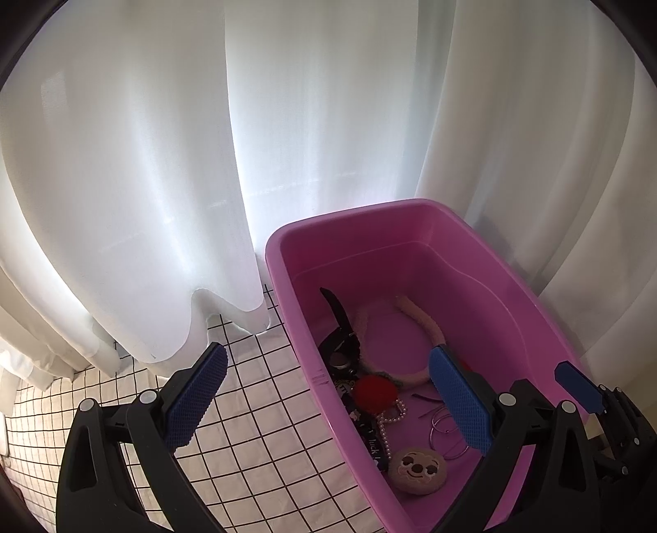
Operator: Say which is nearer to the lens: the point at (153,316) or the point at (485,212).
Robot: The point at (153,316).
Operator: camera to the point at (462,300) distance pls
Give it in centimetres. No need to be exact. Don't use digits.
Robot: Twenty-eight centimetres.
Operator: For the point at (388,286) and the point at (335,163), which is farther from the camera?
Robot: The point at (388,286).
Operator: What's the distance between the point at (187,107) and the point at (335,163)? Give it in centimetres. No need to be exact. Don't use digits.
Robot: Sixteen centimetres.
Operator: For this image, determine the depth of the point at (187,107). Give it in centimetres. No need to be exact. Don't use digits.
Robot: Fourteen centimetres.
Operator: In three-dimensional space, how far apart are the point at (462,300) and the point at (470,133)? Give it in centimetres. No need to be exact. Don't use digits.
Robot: Twenty centimetres.
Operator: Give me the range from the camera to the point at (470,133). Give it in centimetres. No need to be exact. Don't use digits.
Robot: Twenty-one centimetres.
